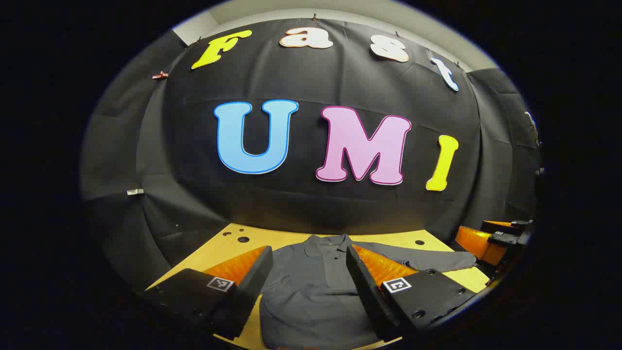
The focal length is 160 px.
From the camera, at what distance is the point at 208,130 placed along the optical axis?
503mm

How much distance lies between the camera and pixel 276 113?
0.491 metres

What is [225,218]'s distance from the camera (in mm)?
661

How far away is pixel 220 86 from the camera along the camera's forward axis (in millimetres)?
448

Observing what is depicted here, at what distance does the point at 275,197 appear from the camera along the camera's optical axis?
617mm

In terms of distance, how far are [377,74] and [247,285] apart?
72.2 centimetres

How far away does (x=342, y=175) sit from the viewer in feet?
1.864

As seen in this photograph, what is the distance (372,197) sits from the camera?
60.2cm

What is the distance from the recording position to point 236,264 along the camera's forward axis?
101mm

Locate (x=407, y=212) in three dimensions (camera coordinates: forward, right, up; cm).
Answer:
(61.2, 45.3, -17.8)

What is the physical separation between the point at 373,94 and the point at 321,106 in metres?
0.211

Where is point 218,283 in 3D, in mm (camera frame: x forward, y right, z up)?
(63, -57, -73)

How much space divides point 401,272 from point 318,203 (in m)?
0.542

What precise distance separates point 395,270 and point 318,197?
52.4 centimetres

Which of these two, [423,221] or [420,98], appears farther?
[423,221]

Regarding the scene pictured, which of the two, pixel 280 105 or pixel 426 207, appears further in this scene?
pixel 426 207

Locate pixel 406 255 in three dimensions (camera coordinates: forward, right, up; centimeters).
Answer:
(43.8, 35.7, -32.5)

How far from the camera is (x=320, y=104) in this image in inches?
19.16

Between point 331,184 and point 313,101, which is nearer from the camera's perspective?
point 313,101

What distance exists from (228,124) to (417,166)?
30.51 inches

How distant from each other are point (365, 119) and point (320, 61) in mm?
319
